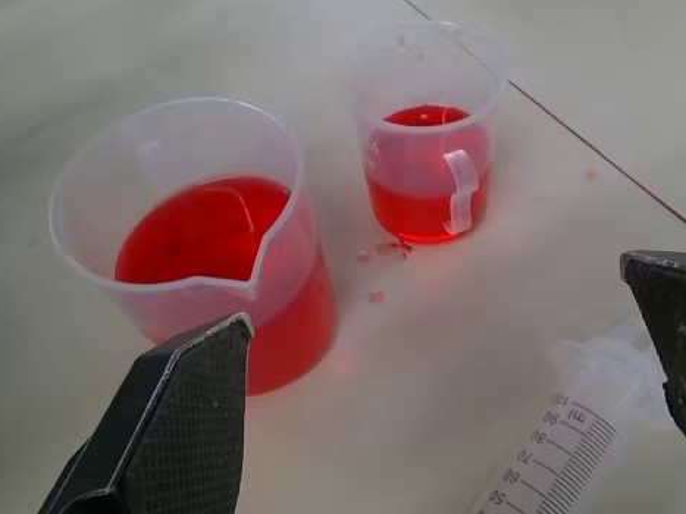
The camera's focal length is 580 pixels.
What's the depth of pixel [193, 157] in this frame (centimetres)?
~25.8 centimetres.

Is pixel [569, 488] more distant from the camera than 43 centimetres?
No.

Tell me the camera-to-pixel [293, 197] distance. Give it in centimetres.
~20.6 centimetres.

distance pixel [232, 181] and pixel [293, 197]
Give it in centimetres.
~6.7 centimetres.

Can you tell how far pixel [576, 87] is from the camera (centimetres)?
~37.2 centimetres.

